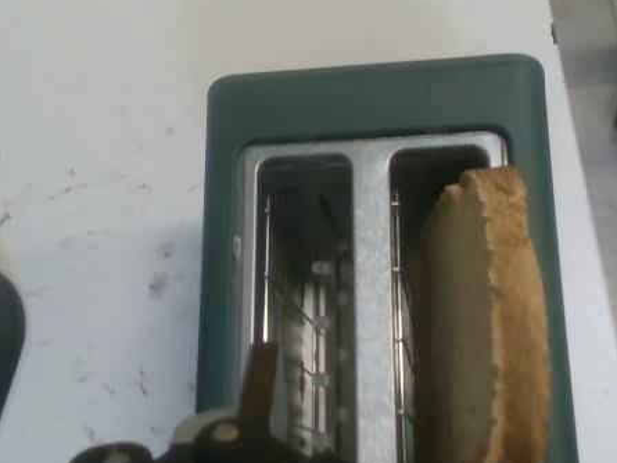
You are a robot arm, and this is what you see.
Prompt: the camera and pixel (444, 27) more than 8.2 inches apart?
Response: yes

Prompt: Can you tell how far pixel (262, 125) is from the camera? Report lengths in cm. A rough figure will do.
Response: It's 31 centimetres away.

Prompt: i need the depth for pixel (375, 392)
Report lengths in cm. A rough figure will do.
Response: 27 centimetres or so.

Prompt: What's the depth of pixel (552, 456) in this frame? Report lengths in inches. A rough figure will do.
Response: Roughly 10 inches.

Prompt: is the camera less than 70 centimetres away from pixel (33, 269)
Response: yes

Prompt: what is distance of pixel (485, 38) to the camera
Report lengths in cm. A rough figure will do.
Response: I'd estimate 48 centimetres.

